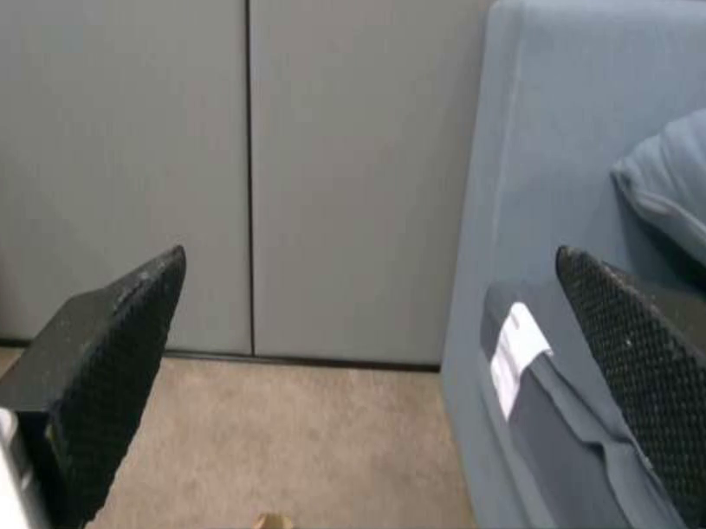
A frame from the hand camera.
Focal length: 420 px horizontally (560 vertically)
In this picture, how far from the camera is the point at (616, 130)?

~23.4 inches.

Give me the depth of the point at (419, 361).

~37.1 inches.

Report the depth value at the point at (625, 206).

~24.3 inches.

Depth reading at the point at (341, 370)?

~37.1 inches.

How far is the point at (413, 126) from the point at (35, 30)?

~26.2 inches.

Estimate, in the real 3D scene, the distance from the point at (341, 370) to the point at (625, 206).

~22.9 inches.

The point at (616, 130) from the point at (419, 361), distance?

~20.1 inches.

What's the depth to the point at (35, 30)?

~26.9 inches.

